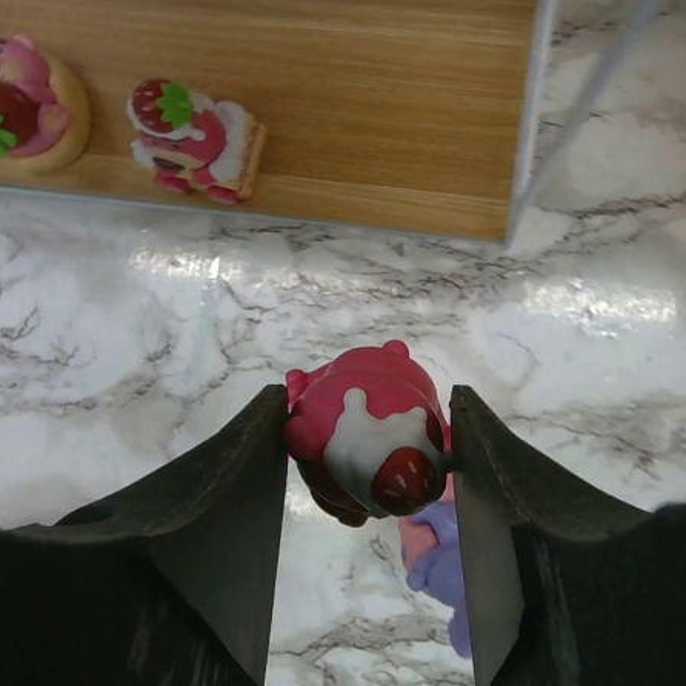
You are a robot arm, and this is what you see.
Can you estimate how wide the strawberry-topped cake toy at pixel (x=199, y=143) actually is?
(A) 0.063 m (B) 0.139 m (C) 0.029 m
(A)
